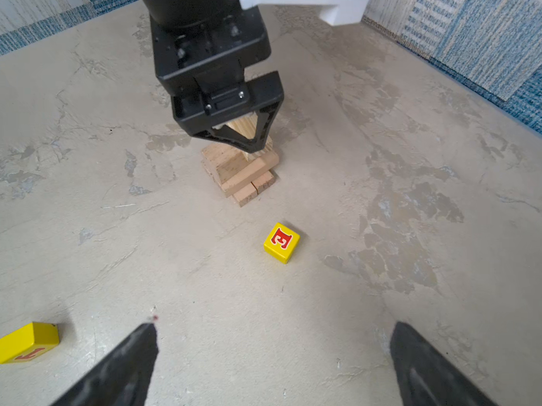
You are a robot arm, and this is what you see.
**Question:** Moving the wood block at [264, 161] horizontally to reach the lettered yellow cube at [34, 339]: right or left?
**Answer:** Left

**Question:** Would a 50 centimeters forward shift leave the gripper's fingertips beyond the wood block at [264, 161]? Yes or no?
**Answer:** Yes

